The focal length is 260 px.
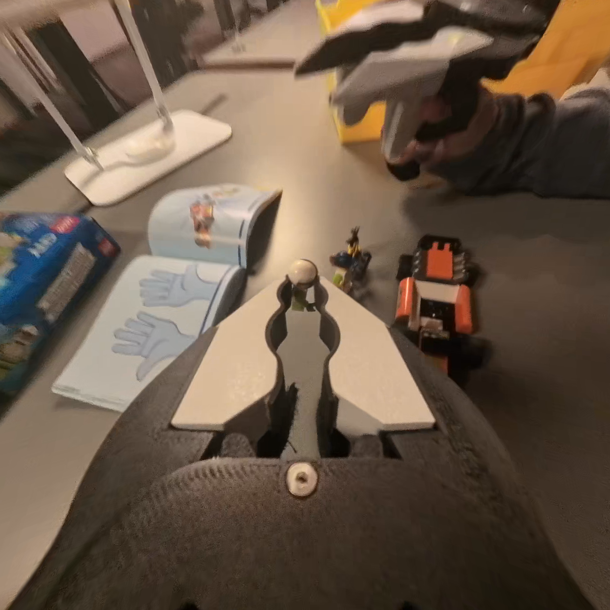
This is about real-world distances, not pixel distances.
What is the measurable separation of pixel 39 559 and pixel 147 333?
5.23 inches

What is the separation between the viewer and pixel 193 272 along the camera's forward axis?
22.1 cm

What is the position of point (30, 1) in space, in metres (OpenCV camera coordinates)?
(-0.253, -0.280, 0.236)

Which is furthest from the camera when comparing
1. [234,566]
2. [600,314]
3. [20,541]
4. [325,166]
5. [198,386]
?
[325,166]

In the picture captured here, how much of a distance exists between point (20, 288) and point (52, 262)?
30mm

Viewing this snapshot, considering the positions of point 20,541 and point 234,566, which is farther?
point 20,541

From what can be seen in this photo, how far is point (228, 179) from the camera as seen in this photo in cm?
32.9

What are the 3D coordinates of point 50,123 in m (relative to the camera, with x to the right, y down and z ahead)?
(-2.534, -1.804, 2.543)

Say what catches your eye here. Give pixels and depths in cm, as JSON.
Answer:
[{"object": "grey table", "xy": [297, 165], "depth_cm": 32.8}, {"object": "blue box", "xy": [46, 290], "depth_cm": 21.2}, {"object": "orange toy car", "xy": [435, 303], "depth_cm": 19.0}, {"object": "open booklet", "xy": [171, 297], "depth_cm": 21.0}]

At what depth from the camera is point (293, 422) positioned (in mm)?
163

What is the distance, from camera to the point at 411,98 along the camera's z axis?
144 millimetres

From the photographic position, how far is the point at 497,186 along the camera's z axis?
24.7 cm

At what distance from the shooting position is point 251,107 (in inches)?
17.52

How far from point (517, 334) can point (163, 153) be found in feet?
1.558

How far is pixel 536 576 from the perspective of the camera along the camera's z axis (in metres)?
0.041

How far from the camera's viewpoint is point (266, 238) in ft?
0.855

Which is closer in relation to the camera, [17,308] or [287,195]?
[17,308]

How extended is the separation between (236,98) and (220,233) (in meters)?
0.402
